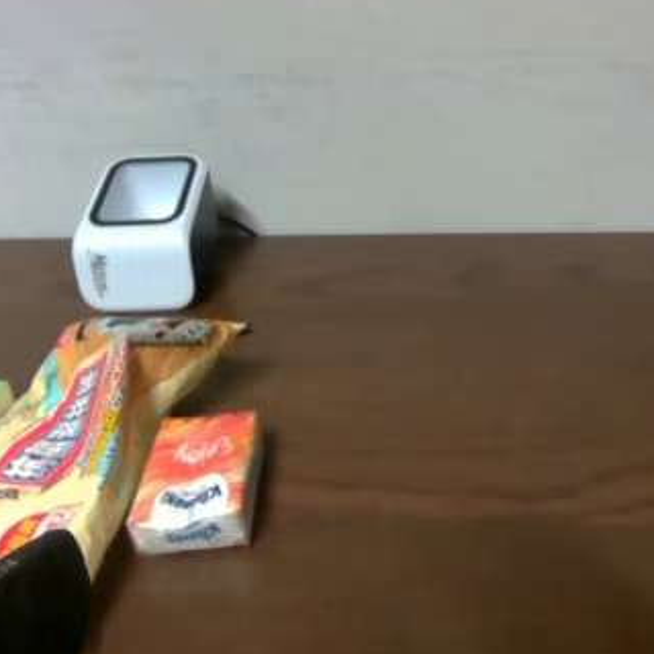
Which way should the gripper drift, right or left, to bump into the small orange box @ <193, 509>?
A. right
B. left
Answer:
B. left
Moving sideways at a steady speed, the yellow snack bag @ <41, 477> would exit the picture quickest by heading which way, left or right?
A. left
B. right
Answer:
A. left
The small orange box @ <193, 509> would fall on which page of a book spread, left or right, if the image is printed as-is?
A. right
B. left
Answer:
B. left
